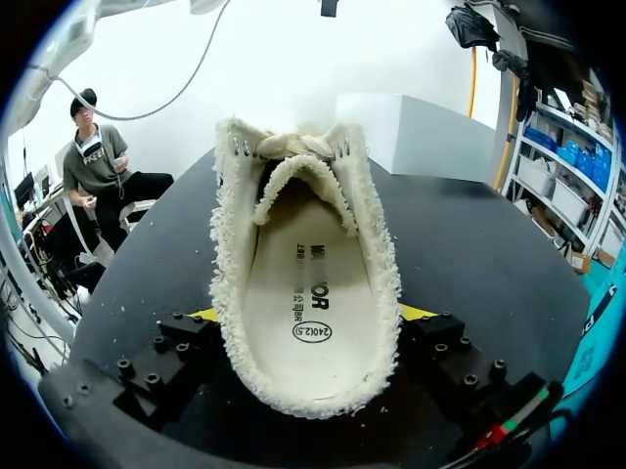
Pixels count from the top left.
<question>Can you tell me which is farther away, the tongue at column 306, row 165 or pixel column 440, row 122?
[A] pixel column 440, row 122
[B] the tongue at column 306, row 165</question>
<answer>[A]</answer>
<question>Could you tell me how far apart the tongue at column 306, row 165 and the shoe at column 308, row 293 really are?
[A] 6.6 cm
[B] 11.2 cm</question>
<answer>[A]</answer>
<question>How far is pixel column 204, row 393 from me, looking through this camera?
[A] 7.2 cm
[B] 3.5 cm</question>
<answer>[A]</answer>
